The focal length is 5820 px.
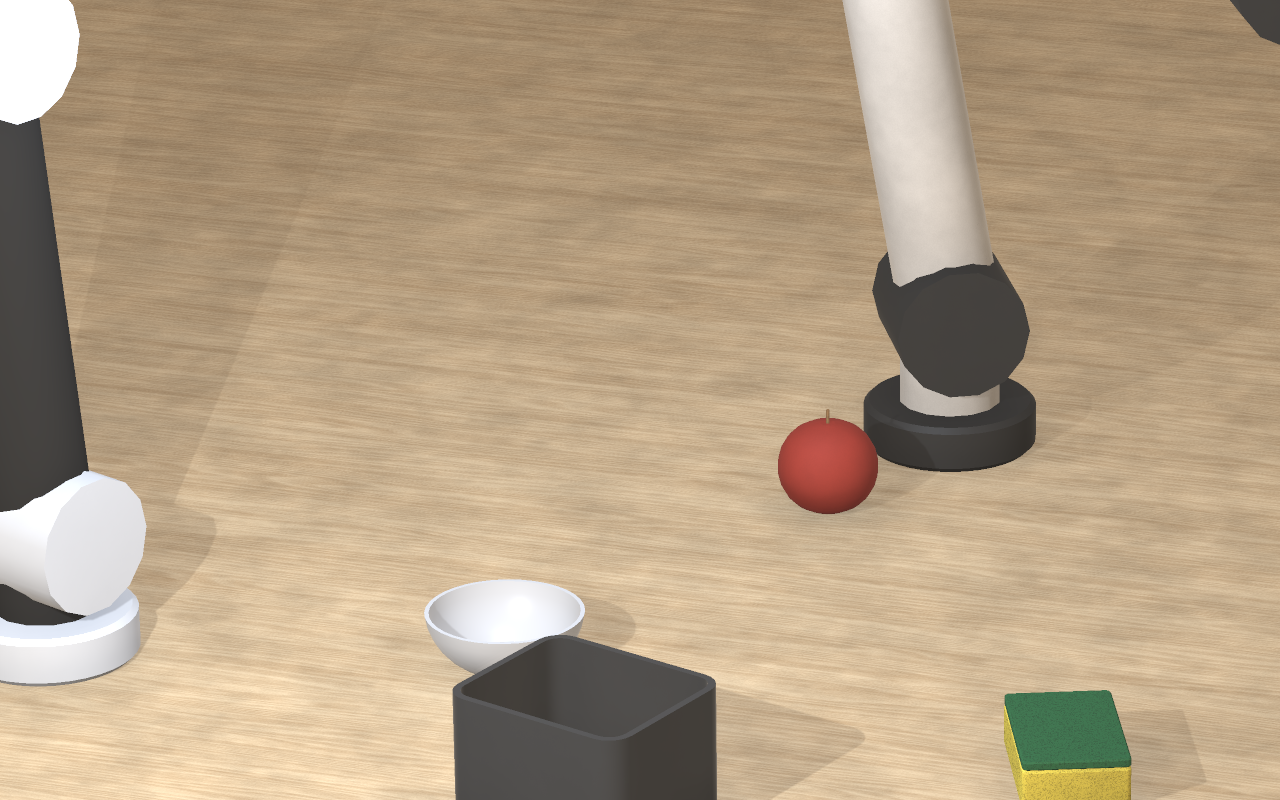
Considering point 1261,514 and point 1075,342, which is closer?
point 1261,514

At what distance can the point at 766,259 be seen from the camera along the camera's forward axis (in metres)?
4.712

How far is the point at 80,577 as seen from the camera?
12.921 ft

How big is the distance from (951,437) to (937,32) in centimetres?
30.3

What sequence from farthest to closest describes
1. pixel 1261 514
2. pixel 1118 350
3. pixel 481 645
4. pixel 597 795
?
pixel 1118 350, pixel 1261 514, pixel 481 645, pixel 597 795

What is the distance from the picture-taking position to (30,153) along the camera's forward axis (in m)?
3.830

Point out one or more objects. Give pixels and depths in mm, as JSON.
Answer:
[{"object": "sponge", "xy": [1067, 746], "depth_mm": 3759}]

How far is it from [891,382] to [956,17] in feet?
3.279

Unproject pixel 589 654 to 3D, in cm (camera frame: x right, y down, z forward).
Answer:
(-3.3, 16.6, 379.2)

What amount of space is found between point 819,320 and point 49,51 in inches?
37.70

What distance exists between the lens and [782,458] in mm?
4199

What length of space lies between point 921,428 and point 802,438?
0.412 feet

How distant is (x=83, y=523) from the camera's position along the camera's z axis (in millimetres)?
3928

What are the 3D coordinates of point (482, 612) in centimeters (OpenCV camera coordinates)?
(-10.8, 14.6, 400.7)

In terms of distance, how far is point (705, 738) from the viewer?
3.727 m

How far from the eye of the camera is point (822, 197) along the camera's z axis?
4.849 metres

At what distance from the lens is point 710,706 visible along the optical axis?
12.219 ft

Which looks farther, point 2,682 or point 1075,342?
point 1075,342
